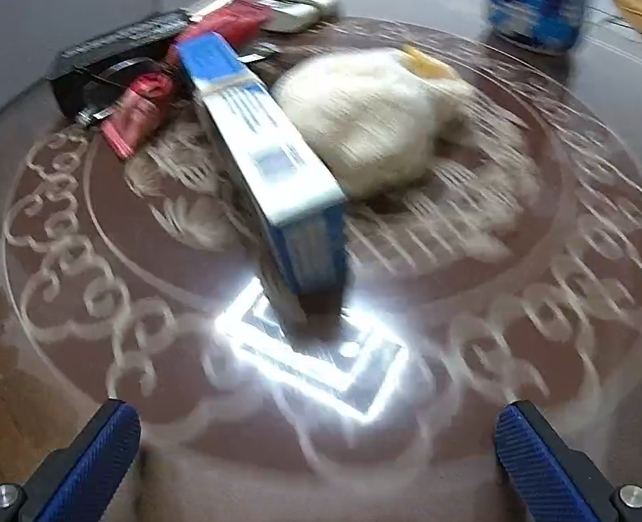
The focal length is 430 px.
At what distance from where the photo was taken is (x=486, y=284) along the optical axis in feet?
0.460

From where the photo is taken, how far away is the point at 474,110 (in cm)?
21.2

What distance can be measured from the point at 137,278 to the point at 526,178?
0.169 m

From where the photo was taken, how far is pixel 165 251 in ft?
0.510

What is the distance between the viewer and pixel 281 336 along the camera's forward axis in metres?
0.131

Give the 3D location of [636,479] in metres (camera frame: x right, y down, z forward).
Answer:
(0.098, 0.066, 0.091)

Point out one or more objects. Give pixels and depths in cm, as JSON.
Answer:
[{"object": "cream plush toy", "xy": [363, 132], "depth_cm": 14.6}]

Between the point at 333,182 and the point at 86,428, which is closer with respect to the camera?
the point at 86,428

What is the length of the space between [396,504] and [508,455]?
33 millimetres

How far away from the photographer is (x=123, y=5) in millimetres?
330

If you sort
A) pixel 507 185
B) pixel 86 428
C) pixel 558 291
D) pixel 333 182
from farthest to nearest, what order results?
pixel 507 185 → pixel 558 291 → pixel 333 182 → pixel 86 428

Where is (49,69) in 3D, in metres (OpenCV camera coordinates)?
(-0.239, -0.173, 0.294)

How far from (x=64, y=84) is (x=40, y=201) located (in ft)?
0.287

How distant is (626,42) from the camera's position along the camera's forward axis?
323 millimetres

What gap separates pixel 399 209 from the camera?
0.539 ft

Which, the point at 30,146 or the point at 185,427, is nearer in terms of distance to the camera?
the point at 185,427

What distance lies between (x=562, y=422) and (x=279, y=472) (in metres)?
0.085

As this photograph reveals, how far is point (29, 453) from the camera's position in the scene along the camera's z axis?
10.5 cm
